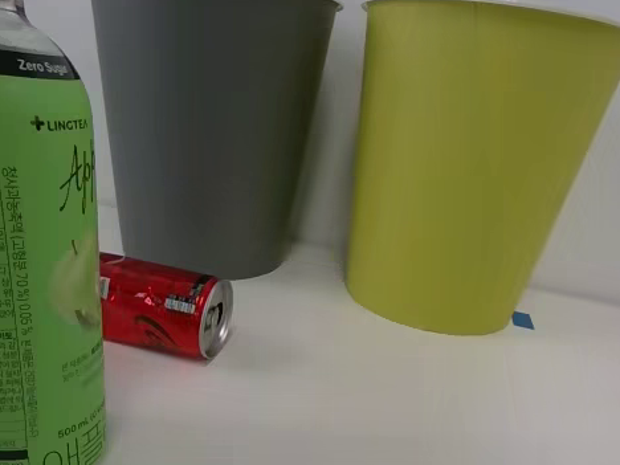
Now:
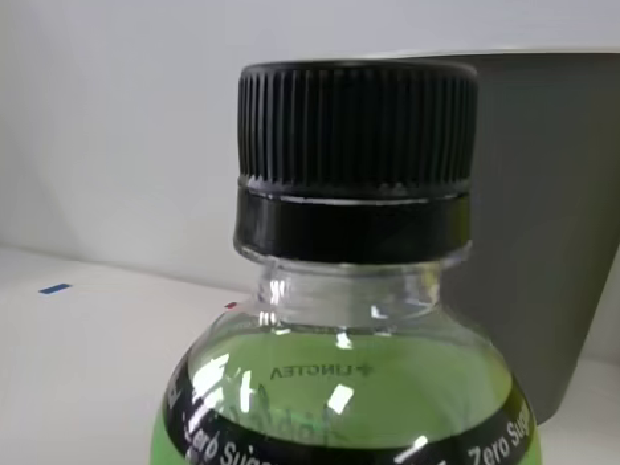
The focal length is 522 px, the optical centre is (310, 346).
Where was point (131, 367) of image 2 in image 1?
out of view
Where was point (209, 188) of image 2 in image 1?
out of view
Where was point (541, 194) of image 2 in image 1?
[232, 81]
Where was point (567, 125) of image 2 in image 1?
[244, 29]
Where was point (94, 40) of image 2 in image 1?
out of view
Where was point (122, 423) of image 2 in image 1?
out of view
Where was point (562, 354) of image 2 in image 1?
[268, 220]
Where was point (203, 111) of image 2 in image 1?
out of view
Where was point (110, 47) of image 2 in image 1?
out of view
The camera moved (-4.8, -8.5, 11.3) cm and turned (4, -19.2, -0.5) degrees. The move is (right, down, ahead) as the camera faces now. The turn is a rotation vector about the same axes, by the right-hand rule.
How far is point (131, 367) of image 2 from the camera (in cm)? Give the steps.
In image 1: out of view, so can't triangulate
Depth ≈ 44.1 cm
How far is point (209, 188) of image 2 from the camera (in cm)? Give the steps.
In image 1: out of view, so can't triangulate
Depth ≈ 57.1 cm
